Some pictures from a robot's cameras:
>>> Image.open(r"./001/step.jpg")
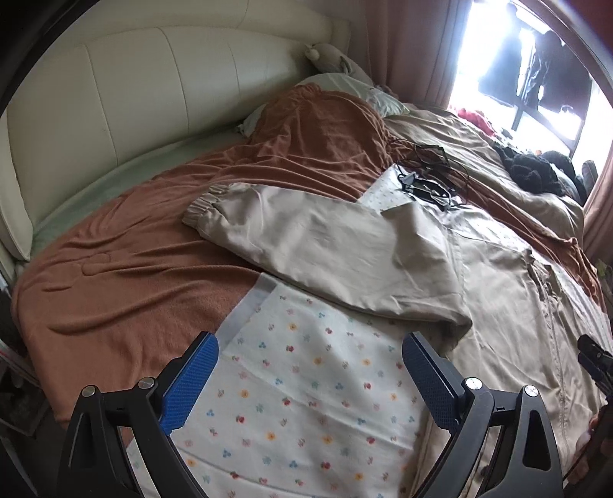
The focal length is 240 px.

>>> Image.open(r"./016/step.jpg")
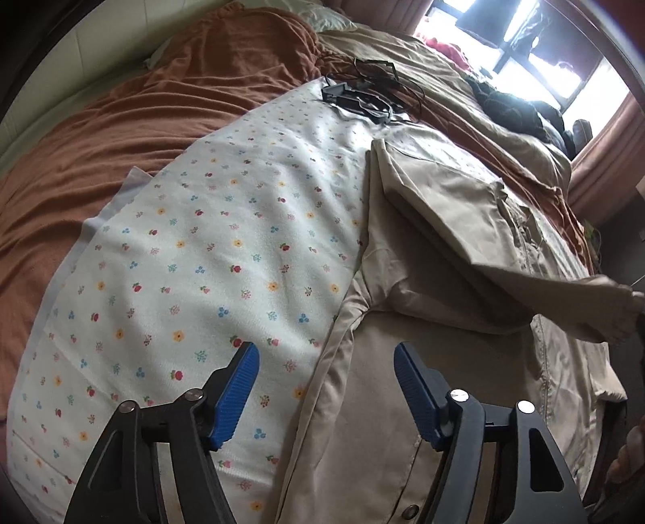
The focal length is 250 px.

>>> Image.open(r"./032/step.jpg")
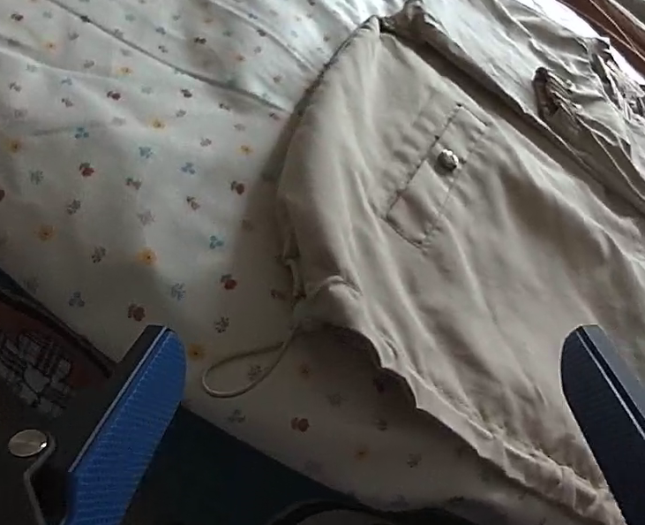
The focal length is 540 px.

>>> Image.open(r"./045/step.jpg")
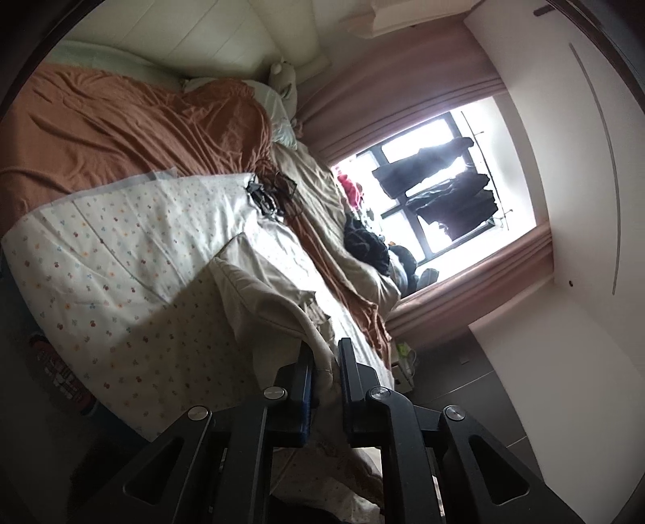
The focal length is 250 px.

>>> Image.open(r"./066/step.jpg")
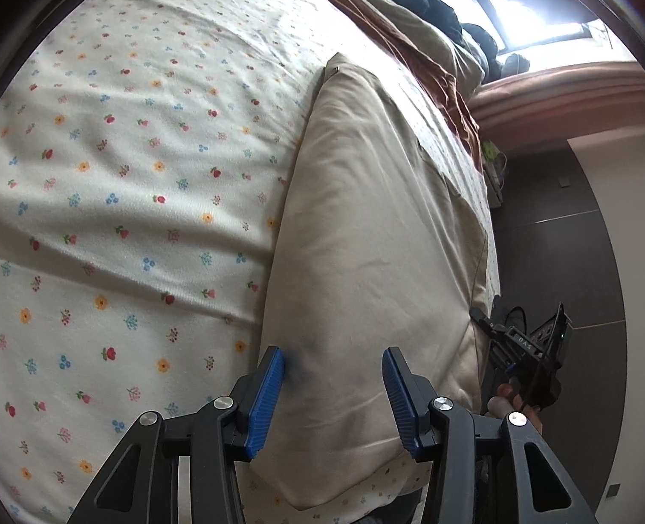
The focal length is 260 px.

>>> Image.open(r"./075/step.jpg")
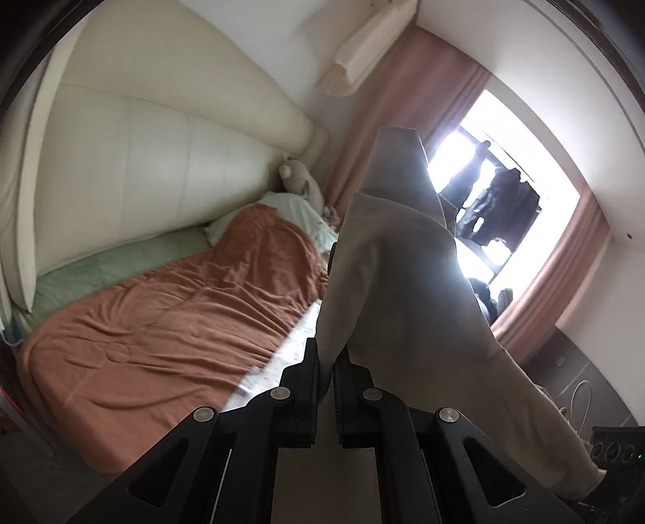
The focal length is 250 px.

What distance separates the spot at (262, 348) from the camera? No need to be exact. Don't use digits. fifty-seven centimetres
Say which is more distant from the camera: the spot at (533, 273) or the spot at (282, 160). the spot at (533, 273)
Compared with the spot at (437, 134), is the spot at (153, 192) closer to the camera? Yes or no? yes
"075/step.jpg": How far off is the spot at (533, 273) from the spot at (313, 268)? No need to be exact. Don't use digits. one hundred eighty-seven centimetres
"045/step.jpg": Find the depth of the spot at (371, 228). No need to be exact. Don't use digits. two hundred nineteen centimetres
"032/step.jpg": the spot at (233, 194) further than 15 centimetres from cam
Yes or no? yes
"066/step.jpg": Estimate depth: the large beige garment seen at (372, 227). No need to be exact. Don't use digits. seventeen centimetres
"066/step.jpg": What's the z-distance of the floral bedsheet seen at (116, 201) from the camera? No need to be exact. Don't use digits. ten centimetres
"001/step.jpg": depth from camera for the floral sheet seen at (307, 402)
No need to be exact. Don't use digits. eighteen centimetres
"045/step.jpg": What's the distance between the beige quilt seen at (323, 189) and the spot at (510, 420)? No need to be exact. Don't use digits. two hundred nine centimetres
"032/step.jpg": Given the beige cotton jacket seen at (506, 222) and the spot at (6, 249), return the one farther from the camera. the beige cotton jacket seen at (506, 222)
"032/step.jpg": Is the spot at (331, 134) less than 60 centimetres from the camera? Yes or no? yes
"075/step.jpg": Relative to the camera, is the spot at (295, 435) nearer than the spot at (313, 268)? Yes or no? yes
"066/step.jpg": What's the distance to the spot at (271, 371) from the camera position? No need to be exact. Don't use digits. nine centimetres
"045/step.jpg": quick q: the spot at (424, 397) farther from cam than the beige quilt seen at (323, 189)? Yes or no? yes
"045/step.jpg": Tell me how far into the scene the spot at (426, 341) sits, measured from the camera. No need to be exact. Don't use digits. two hundred thirteen centimetres
